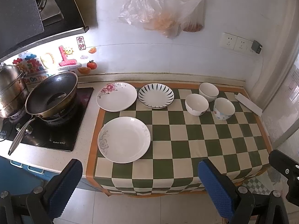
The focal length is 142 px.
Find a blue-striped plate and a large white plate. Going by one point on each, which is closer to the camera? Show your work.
Blue-striped plate: at (156, 99), depth ≈ 72.2 cm
Large white plate: at (124, 139), depth ≈ 58.2 cm
Compare the depths: 58.2 < 72.2
Answer: large white plate
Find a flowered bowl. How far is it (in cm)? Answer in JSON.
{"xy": [197, 105], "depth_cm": 66.1}
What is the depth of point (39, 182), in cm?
102.7
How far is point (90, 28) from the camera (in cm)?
56.6
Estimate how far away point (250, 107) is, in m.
0.651
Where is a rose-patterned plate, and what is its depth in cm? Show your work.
Position in the image: (116, 99)
Edge pixels: (97, 97), (137, 97)
Span in the image = 137 - 97 = 40 px
Real span ≈ 21.6 cm
Distance = focal length · real span / span in the image = 142 · 21.6 / 40 = 76.7 cm
